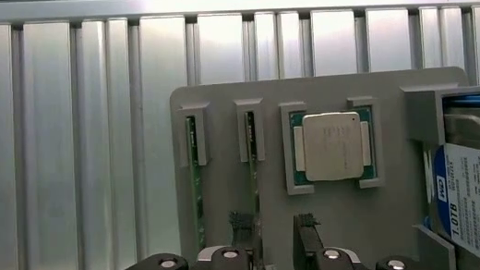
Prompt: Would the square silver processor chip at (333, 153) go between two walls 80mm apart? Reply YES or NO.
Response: YES.

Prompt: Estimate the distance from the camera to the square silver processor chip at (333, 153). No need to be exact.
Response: 234mm.

